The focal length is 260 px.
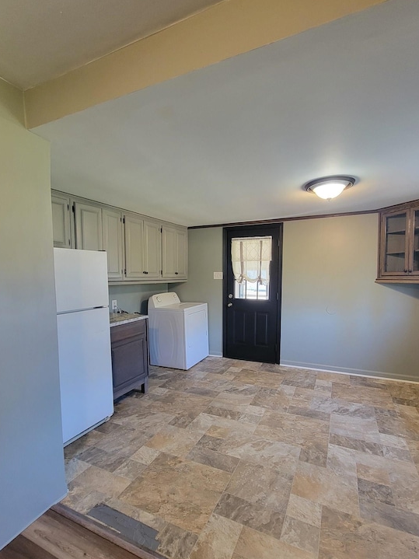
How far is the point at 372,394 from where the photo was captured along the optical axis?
9.79 feet

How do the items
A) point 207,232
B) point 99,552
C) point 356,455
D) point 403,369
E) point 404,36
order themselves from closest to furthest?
point 404,36, point 99,552, point 356,455, point 403,369, point 207,232

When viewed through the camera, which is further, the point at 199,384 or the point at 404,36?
the point at 199,384

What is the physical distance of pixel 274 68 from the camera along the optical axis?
108 centimetres

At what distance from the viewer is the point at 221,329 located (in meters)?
4.44

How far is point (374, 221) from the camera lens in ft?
11.5

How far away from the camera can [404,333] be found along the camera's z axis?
3333 millimetres

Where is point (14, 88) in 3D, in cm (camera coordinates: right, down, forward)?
(-101, -98, 145)

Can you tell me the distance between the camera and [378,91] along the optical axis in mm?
1215

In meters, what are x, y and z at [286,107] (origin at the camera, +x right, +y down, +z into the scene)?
(0.38, -0.83, 1.34)

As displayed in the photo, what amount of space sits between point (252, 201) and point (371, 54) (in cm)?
201

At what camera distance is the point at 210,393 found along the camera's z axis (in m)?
3.08

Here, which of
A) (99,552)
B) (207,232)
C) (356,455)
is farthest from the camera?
(207,232)

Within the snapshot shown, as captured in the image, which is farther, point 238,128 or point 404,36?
point 238,128

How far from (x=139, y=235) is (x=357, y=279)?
3.04 m

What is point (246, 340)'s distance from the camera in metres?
4.28

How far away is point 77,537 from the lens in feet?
4.35

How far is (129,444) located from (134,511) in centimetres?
69

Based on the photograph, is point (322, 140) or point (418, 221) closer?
point (322, 140)

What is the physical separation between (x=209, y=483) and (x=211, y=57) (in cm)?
233

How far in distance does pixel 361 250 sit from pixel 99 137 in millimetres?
3379

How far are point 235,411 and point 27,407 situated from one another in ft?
6.27

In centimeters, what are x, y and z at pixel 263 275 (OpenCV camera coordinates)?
(87, -4, 416)
